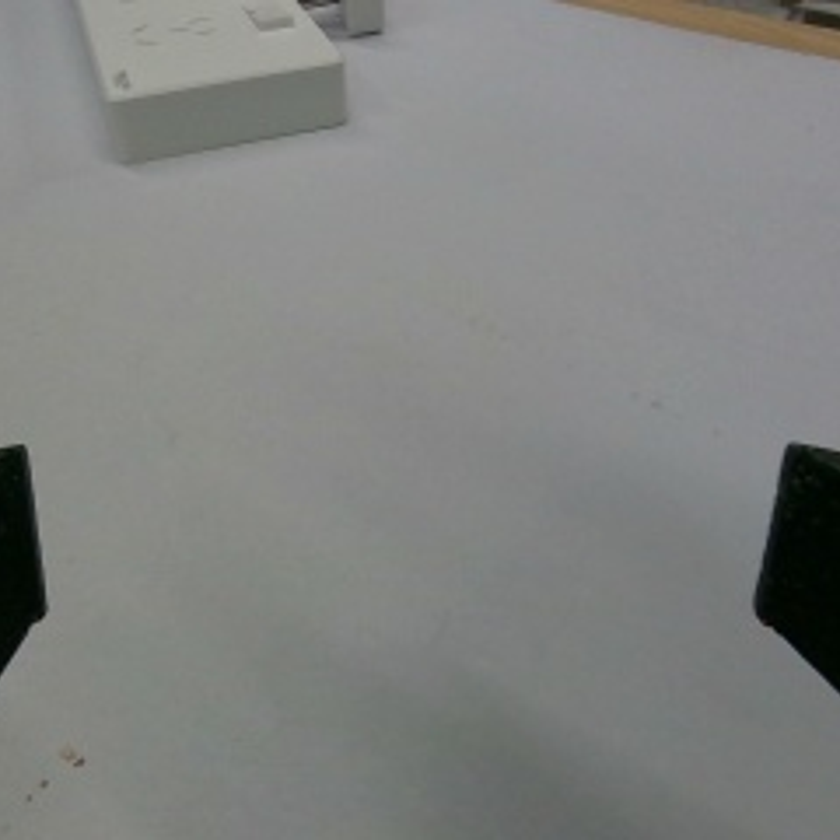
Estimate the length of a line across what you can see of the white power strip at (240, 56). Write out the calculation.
True size ≈ 8.3 cm
Edge pixels: (100, 83), (327, 41)
Size in the image = √((327 − 100)² + (83 − 41)²) = 231 px
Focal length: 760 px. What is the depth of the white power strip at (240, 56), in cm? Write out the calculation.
Distance from the camera = focal length × true size / size in the image = 760 × 8.3 / 231 = 27.3 cm
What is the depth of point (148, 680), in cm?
14.3
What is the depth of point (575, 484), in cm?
17.1
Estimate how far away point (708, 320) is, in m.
0.207
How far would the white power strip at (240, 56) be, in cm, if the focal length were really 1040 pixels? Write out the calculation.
Distance from the camera = focal length × true size / size in the image = 1040 × 8.3 / 231 = 37.4 cm
